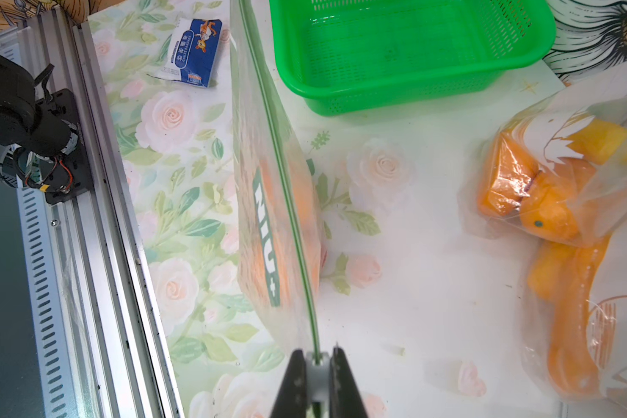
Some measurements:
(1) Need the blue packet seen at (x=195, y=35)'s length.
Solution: 0.105 m
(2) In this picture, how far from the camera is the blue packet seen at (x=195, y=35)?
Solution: 0.478 m
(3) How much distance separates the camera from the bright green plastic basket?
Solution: 0.505 m
